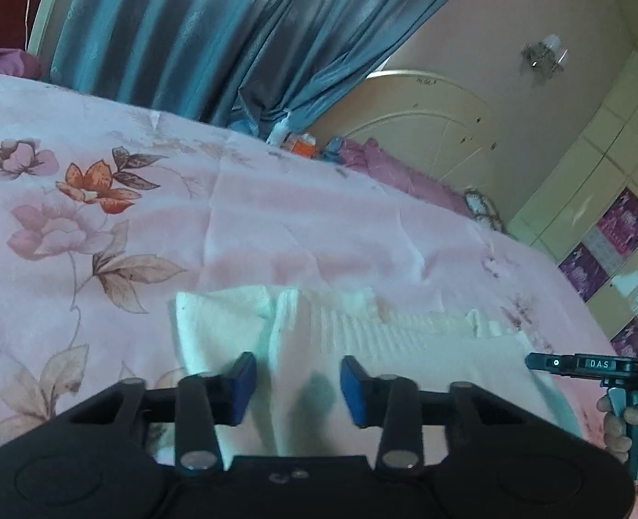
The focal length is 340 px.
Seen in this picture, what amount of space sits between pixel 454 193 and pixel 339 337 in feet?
7.14

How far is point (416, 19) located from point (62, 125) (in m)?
1.58

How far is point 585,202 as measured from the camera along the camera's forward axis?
2.16 meters

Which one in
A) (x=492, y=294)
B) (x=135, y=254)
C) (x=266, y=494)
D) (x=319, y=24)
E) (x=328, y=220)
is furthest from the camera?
(x=319, y=24)

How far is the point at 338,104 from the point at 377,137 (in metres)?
0.31

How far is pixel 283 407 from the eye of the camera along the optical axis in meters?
0.14

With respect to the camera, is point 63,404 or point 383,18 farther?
point 383,18

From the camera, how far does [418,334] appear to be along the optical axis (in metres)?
0.27

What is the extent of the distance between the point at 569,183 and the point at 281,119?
2462 millimetres

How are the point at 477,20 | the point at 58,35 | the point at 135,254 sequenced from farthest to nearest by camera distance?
the point at 477,20, the point at 58,35, the point at 135,254

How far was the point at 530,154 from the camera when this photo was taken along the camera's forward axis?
7.136 feet

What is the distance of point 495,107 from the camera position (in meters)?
1.78

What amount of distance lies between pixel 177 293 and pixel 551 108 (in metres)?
2.73

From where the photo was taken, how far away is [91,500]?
0.04 meters

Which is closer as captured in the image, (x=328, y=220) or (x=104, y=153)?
(x=104, y=153)

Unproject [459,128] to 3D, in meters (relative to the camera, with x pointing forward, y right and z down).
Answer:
(1.810, 0.837, -0.783)

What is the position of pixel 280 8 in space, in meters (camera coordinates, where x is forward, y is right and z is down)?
(1.066, -0.132, -0.982)

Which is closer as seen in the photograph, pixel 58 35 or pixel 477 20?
pixel 58 35

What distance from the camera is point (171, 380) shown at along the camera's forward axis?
0.14m

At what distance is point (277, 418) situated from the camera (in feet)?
0.46

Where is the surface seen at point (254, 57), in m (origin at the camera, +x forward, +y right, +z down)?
(1.176, -0.244, -0.808)

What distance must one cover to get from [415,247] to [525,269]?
46.5 centimetres

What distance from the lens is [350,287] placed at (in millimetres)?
265
